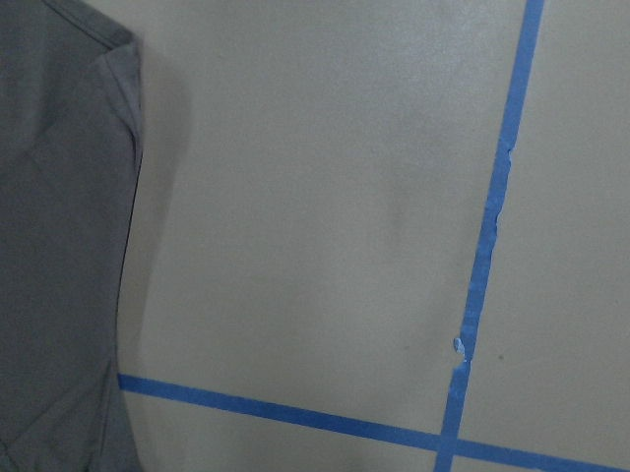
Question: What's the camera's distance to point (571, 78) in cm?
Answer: 26.1 cm.

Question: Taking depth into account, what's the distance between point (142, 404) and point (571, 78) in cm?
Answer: 31.5 cm.

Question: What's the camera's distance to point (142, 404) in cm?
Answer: 27.0 cm.

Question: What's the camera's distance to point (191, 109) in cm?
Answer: 26.8 cm.

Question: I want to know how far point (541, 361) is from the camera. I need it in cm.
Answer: 26.3 cm.

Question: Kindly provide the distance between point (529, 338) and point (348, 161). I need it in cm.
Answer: 14.6 cm.

